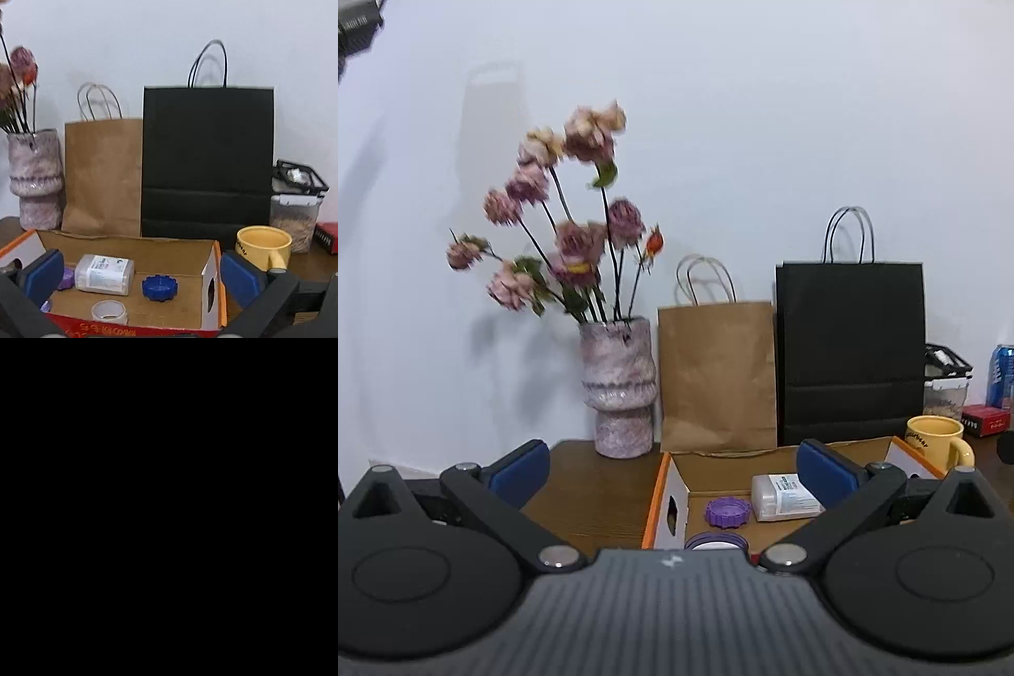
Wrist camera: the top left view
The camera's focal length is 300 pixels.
Please report the distance between the lens and the open cardboard box at (x=126, y=247).
50.4 centimeters
Work out which of the black bag at (x=206, y=161) and the white bottle at (x=106, y=274) is closer to the camera.
the white bottle
Pick the nearer of the brown paper bag at (x=101, y=174) and the blue lid at (x=159, y=287).
the blue lid
In the actual world, the black bag at (x=206, y=161) is how far from the blue lid at (x=159, y=287)?
25.1 centimeters
Quick one: is the blue lid at (x=159, y=287) under 13 centimeters wide?
yes
